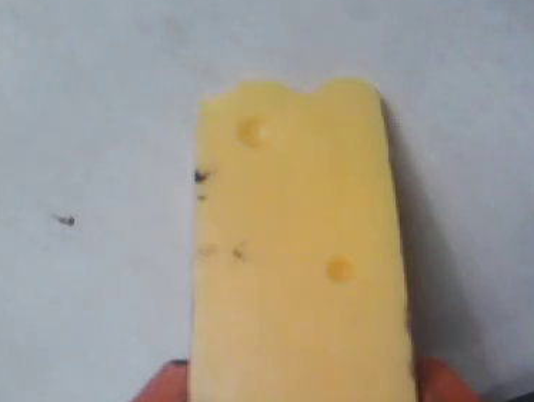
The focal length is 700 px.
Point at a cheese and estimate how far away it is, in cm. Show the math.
Position in the image: (303, 395)
Opposite edges: (194, 299), (404, 293)
Apparent span = sqrt((404 - 194)^2 + (299 - 293)^2) = 210 px
True span: about 3.1 cm
Distance from the camera = focal length * true span / apparent span = 700 * 3.1 / 210 = 10.3 cm
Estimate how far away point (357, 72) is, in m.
0.124
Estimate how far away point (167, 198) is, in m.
0.134
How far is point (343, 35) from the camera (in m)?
0.123
